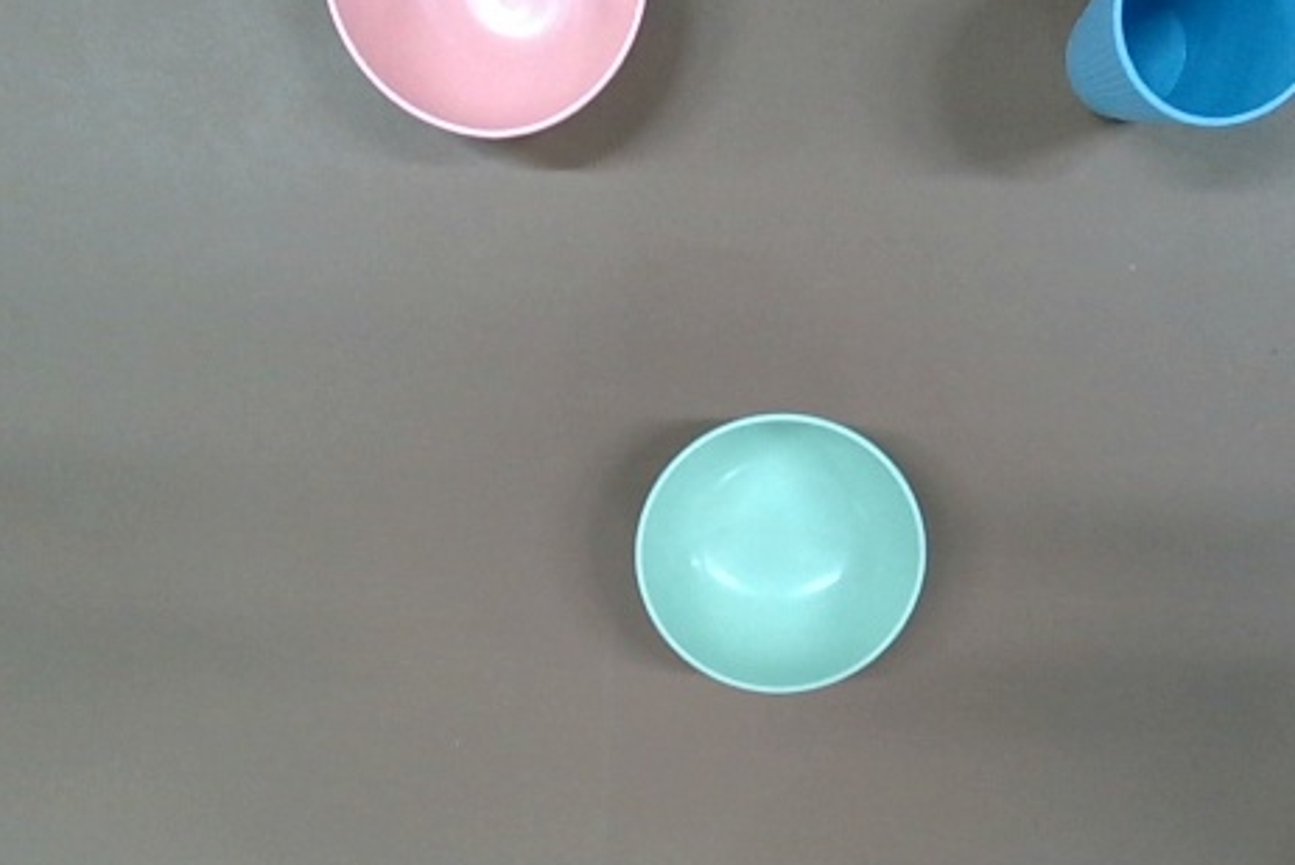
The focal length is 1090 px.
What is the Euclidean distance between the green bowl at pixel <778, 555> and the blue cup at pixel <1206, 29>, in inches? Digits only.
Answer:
12.2
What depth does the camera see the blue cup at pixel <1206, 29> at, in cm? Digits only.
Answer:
47.4
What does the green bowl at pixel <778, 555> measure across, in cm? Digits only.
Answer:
14.0
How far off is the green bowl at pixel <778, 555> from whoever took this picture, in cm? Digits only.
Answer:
55.4
